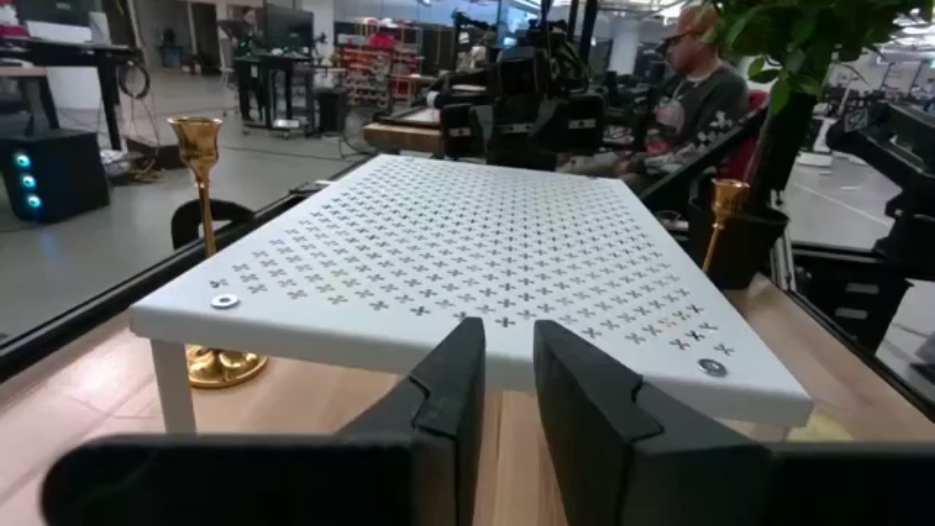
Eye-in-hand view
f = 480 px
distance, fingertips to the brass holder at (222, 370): 13 in
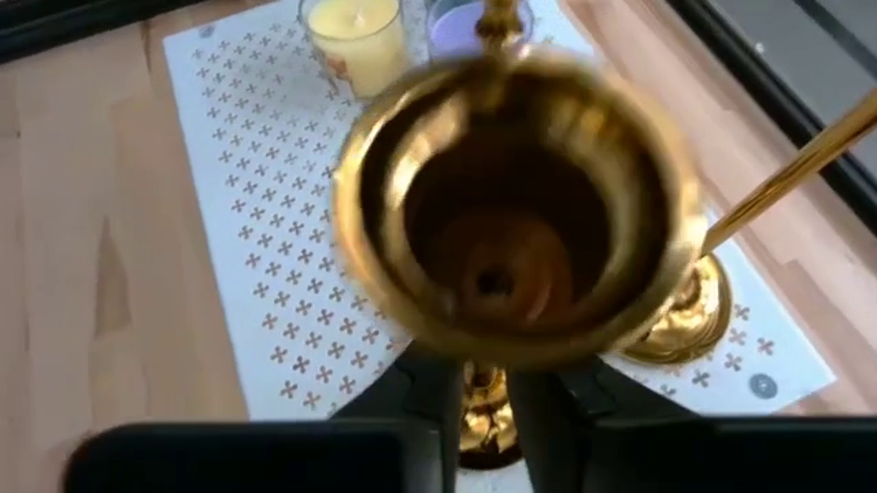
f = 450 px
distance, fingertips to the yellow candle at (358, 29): 7 in
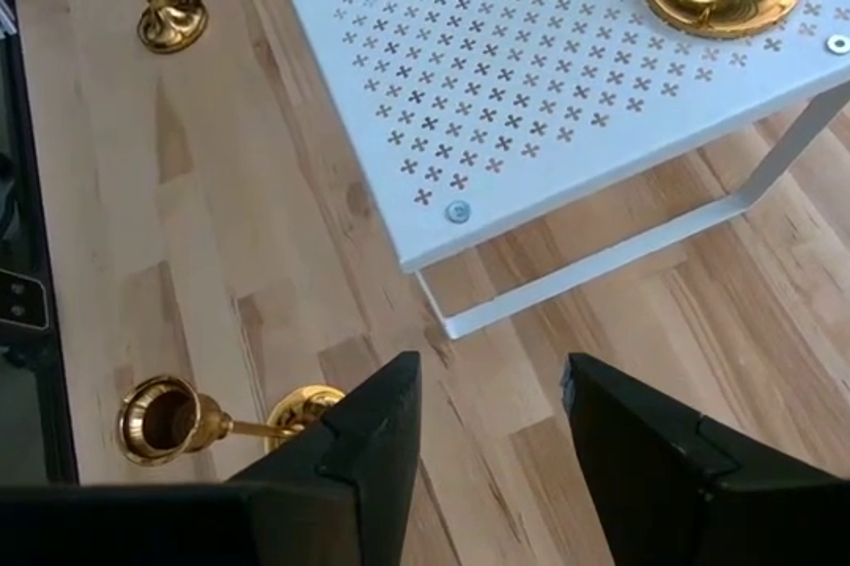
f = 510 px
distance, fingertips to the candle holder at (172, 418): 6 in
